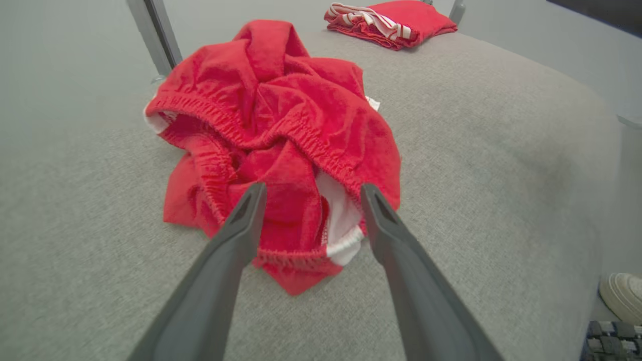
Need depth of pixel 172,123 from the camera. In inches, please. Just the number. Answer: 7.1
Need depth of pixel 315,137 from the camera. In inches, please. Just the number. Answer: 5.3
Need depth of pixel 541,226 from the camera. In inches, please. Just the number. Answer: 7.4
